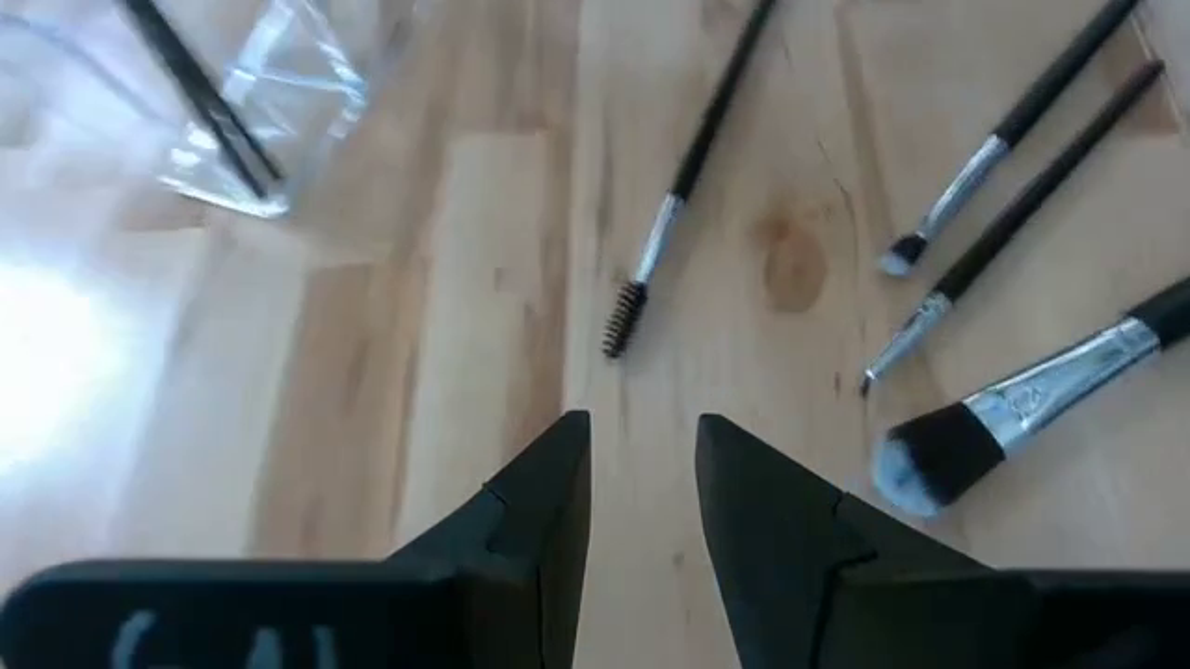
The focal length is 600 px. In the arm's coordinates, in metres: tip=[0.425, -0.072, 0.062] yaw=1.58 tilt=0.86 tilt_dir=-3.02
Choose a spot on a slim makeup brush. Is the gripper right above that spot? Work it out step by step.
Slim makeup brush: at (899, 261)
Spot straight below the gripper: (666, 508)
Error right in the image ≈ 0.069 m
Error up in the image ≈ 0.062 m
Image right, in the arm's axes = (cos(yaw), sin(yaw)) = (cos(1.58), sin(1.58)) = (-0.009, 1.000)
Image up, in the arm's axes = (-sin(yaw), cos(yaw)) = (-1.000, -0.009)
Move = error right × image right + error up × image up = 0.069 × (-0.009, 1.000) + 0.062 × (-1.000, -0.009) = (-0.063, 0.068) m
Goal = tip + move = (0.425, -0.072) + (-0.063, 0.068) = (0.362, -0.004) m
Distance to move = √((-0.063)² + 0.068²) = 0.093 m
Lined up (within 0.02 m)? 0.093 ≥ 0.02, so no
